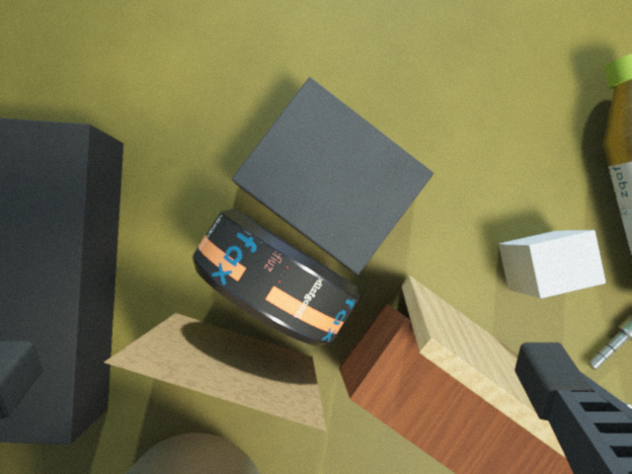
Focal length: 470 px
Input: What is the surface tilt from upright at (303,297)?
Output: 71°
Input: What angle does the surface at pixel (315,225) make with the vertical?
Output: 90°
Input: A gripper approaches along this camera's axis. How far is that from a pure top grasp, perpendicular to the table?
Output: 3°
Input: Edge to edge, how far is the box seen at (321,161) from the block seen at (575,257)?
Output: 0.065 m
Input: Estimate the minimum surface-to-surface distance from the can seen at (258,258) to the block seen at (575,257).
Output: 0.099 m
